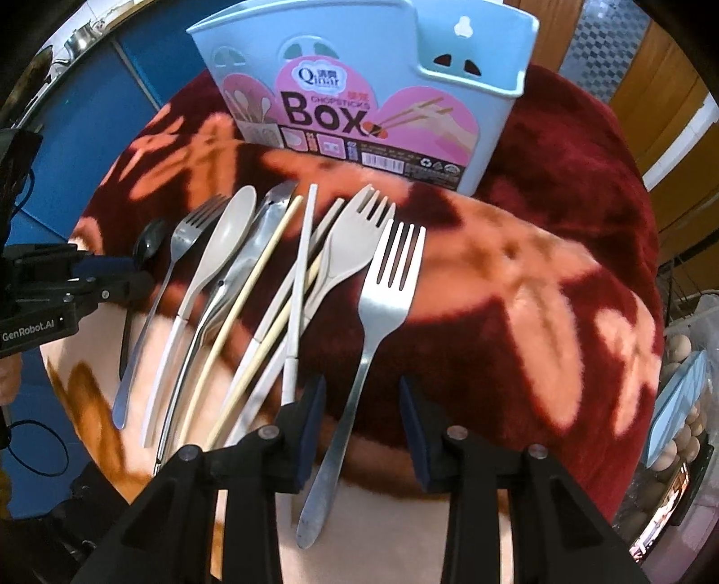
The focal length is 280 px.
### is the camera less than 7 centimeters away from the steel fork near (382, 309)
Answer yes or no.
no

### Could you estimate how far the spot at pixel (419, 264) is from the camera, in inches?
5.2 inches.

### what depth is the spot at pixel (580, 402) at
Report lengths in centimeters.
I'd estimate 10.8 centimeters.

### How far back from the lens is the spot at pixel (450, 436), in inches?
About 3.0 inches from the camera.

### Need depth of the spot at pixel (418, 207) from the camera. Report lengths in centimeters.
Its depth is about 14.2 centimeters.

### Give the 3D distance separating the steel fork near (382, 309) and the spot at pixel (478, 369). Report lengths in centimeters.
Looks like 5.4 centimeters.

